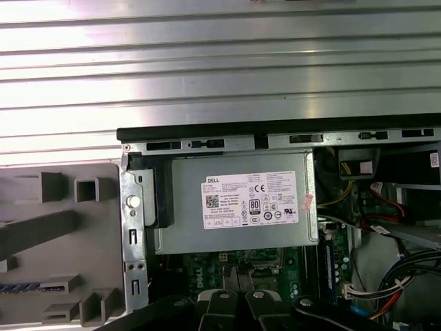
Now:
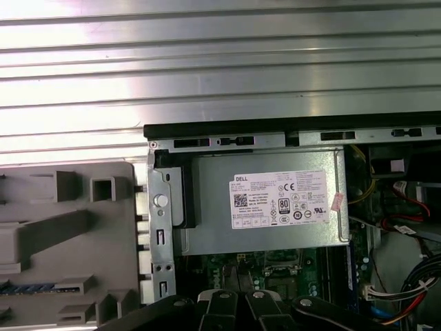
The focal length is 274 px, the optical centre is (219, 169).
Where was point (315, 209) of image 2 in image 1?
[285, 210]
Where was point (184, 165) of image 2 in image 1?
[156, 167]
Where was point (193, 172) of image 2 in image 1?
[167, 174]
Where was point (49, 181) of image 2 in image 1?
[35, 182]
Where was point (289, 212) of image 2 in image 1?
[259, 212]
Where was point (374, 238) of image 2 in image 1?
[355, 238]
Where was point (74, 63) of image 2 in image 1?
[61, 66]
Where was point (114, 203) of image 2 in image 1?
[98, 204]
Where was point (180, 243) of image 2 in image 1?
[153, 243]
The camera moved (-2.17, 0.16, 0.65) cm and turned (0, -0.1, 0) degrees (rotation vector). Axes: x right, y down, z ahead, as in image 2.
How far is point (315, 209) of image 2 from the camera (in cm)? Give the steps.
Match in image 1: (285, 210)
Lens distortion: small
Without the rotation = (285, 210) rotated by (0, 0.1, 0) degrees = (286, 210)
Shift in x = 286 - 315 = -29 px
Pixels from centre = 286 - 219 = 67 px
Depth = (focal length · move right - pixels from centre · move ahead) / shift = (274 · (-2.17) - 67 · 0.65) / (-29) = (-594.58 - 43.55) / (-29) = -638.13 / (-29) = 22.0 cm
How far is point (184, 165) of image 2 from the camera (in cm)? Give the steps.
Match in image 1: (156, 167)
Lens distortion: small
Without the rotation = (156, 167) rotated by (0, 0.1, 0) degrees = (157, 167)
Shift in x = 157 - 184 = -27 px
Pixels from centre = 157 - 219 = -62 px
Depth = (focal length · move right - pixels from centre · move ahead) / shift = (274 · (-2.17) - (-62) · 0.65) / (-27) = (-594.58 - (-40.3)) / (-27) = -554.28 / (-27) = 20.5 cm
